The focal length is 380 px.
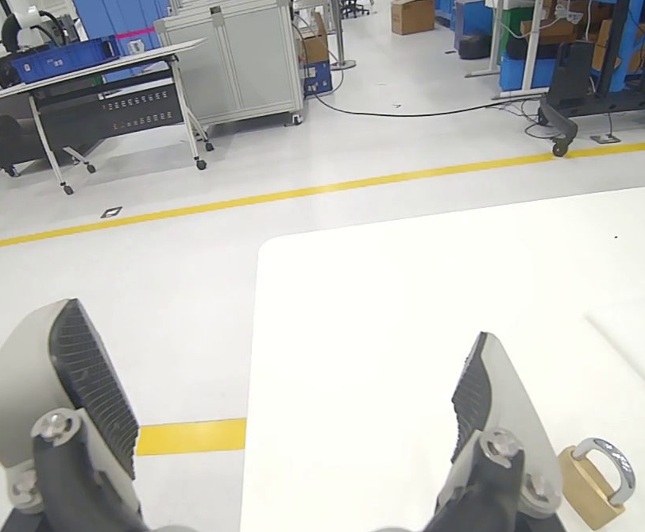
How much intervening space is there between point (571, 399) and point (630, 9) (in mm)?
3018

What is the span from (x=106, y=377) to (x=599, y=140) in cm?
287.8

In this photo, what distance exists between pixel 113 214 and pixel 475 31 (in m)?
4.208

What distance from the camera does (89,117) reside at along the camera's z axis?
2.727 meters

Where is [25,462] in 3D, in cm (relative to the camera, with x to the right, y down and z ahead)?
(-6.7, 4.4, 7.4)

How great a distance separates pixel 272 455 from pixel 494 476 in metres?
0.250

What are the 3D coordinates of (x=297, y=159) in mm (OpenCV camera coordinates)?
(-173, -720, 2686)

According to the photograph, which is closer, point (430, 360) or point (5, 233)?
point (430, 360)

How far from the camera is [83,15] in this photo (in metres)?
4.410

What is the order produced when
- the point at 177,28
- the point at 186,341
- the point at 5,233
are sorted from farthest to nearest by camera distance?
1. the point at 177,28
2. the point at 5,233
3. the point at 186,341

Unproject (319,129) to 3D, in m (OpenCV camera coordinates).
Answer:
(-0.026, -1.047, 3.082)

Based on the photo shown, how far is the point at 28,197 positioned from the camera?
2.868 meters

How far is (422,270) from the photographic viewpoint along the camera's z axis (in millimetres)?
441

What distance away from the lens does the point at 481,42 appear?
4230 mm

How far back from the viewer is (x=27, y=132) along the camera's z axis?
305.3 cm

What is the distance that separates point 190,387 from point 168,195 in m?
1.625

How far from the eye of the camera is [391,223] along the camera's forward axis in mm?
524

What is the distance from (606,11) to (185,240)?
310.9cm

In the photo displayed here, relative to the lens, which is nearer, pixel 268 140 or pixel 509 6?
pixel 268 140

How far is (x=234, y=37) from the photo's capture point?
2.921 meters

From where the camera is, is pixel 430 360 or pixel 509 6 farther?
pixel 509 6

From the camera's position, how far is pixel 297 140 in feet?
9.635

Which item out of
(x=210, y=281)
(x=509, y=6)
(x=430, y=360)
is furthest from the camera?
(x=509, y=6)
